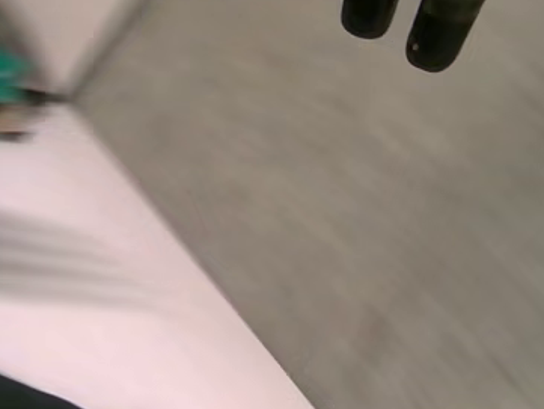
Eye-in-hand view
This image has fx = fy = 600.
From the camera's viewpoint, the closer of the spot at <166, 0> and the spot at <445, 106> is the spot at <445, 106>.
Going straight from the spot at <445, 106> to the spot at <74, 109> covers 0.558 m.
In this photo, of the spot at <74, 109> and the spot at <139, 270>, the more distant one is the spot at <74, 109>.
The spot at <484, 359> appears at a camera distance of 0.595 m.
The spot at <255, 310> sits 0.708 m from the camera.
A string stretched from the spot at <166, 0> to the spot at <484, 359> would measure 0.636 m.
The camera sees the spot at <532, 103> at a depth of 0.621 m.
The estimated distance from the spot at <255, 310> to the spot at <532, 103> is 0.364 m.
